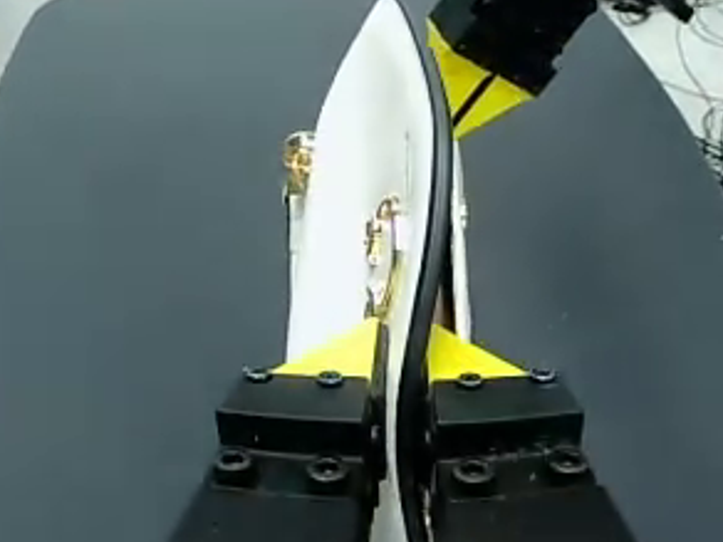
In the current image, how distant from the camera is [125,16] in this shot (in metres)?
0.522

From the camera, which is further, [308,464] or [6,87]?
[6,87]

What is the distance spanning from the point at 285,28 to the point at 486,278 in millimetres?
316

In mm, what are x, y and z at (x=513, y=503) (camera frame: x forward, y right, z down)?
(71, 21, 36)

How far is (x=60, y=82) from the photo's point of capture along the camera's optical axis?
0.481 metres

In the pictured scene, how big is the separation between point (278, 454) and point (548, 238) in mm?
288

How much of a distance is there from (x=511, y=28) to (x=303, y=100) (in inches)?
11.17

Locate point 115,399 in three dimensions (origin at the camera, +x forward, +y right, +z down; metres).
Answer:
(0.321, -0.164, 0.095)

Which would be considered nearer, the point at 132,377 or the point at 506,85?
the point at 506,85

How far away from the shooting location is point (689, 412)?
0.266m

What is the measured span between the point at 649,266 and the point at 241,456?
31.2cm

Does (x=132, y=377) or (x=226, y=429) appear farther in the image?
(x=132, y=377)

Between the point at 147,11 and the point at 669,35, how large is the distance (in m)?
1.638

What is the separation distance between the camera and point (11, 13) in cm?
211.0

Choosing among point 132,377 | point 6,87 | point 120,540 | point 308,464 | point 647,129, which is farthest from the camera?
point 6,87

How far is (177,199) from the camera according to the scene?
0.387 m

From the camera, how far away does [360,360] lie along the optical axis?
0.104 metres

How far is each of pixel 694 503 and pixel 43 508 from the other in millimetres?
404

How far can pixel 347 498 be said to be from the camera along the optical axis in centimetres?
7.5

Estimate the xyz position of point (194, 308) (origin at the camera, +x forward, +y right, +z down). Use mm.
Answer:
(345, -113, 29)

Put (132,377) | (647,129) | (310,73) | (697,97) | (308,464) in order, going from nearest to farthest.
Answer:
(308,464), (132,377), (647,129), (310,73), (697,97)

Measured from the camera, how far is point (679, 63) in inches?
53.08

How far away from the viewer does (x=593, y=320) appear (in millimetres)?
304
